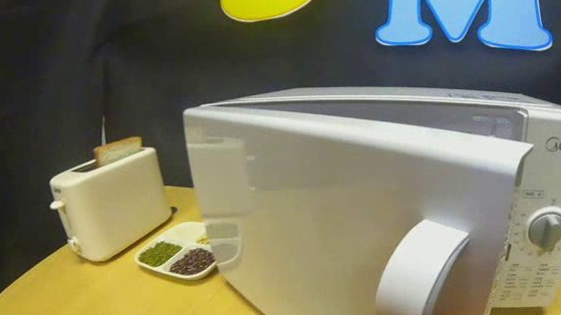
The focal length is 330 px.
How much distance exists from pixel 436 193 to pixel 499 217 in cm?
2.5

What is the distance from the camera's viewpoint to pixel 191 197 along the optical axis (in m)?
0.767

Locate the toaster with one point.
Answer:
[111,204]

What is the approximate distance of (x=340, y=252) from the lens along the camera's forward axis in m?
0.158

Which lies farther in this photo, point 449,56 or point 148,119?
point 148,119

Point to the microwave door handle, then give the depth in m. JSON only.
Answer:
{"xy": [413, 294], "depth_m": 0.094}

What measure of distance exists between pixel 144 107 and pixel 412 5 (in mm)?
735

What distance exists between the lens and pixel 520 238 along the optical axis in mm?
223

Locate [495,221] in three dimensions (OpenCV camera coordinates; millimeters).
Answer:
(70, 24, 89)

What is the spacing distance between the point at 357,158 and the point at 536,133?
0.171 metres

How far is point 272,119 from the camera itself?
190mm

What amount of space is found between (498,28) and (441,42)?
118mm

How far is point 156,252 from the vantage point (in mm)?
502

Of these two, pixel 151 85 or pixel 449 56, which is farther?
pixel 151 85

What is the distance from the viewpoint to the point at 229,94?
772 mm

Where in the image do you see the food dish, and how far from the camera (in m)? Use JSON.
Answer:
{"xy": [182, 252], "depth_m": 0.490}

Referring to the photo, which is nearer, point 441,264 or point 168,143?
point 441,264

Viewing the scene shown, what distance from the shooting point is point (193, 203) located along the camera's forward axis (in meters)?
0.730

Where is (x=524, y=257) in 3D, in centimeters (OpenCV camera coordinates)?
(21.8, 10.4, 22.6)

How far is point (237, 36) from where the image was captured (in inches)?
28.90
